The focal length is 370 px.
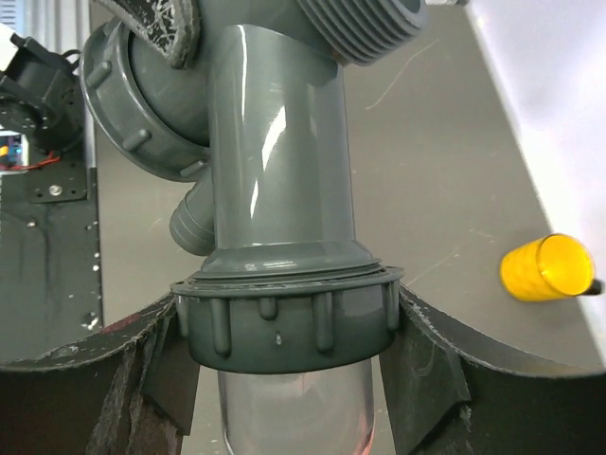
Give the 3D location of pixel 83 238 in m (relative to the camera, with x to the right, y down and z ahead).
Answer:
(-0.288, 0.010, 0.484)

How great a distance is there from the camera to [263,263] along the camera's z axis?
93mm

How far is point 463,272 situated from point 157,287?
0.449 metres

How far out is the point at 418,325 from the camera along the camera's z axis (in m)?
0.094

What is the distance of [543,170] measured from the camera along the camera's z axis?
656 mm

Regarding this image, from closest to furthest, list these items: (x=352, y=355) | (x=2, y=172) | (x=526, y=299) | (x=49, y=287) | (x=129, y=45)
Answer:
1. (x=352, y=355)
2. (x=129, y=45)
3. (x=49, y=287)
4. (x=2, y=172)
5. (x=526, y=299)

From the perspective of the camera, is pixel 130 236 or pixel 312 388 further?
pixel 130 236

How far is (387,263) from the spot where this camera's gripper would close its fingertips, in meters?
0.428

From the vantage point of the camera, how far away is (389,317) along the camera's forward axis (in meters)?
0.104

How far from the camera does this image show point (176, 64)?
106 mm

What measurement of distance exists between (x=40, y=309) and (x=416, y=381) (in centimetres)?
50.0

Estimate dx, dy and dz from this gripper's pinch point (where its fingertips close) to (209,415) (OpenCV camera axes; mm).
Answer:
(-110, 206, 301)

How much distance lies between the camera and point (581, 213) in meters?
0.603

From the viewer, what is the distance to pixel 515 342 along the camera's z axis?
1.818 ft

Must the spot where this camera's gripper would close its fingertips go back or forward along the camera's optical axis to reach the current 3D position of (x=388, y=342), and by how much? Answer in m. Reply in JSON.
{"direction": "back", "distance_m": 0.044}

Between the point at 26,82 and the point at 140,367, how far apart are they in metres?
0.445

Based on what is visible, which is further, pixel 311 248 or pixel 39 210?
pixel 39 210

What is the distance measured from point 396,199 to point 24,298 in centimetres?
52.7

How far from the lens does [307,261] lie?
9.4 cm

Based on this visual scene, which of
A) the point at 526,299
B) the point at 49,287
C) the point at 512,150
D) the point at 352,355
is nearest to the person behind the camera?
the point at 352,355

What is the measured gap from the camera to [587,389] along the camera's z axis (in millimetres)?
43

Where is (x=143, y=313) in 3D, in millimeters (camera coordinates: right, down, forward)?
(-44, 23, 101)

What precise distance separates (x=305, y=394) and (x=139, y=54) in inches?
4.77

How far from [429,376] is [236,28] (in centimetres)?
10.0

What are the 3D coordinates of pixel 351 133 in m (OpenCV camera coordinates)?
(0.081, -0.162, 0.617)

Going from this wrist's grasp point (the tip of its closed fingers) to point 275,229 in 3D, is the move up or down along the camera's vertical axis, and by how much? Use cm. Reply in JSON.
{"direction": "up", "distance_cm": 2.0}

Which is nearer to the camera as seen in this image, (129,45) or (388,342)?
(388,342)
